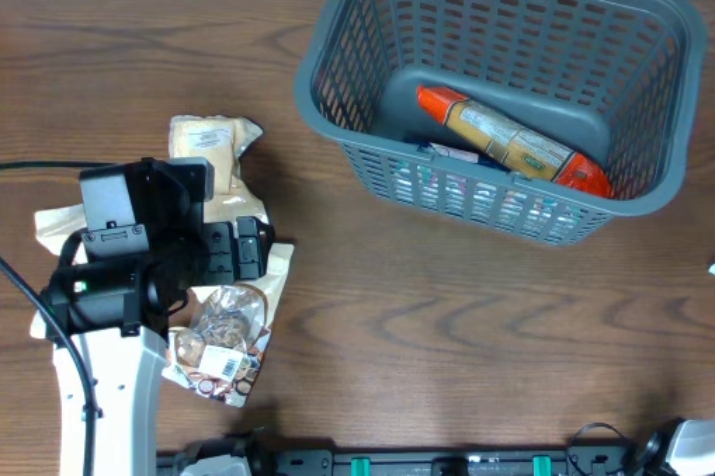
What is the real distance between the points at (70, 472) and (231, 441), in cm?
29.6
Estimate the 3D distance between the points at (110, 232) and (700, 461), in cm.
57.6
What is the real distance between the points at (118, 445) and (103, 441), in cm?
1.0
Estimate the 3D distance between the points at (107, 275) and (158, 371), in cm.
8.0
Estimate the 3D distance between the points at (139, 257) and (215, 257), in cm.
16.1
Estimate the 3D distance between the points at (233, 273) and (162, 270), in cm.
15.0
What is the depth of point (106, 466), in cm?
41.4
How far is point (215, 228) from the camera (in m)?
0.638
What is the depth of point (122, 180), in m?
0.509
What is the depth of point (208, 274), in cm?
64.6
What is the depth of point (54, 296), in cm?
46.1
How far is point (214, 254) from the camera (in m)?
0.642
